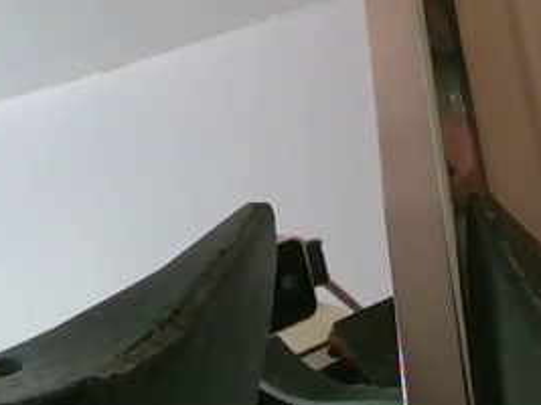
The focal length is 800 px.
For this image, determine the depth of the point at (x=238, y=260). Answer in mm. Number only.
118
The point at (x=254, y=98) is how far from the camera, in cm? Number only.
84.4
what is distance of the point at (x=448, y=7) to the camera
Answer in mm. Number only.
180
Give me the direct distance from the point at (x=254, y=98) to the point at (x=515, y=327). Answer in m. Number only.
0.769
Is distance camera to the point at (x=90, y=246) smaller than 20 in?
no
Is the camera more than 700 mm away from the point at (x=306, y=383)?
no
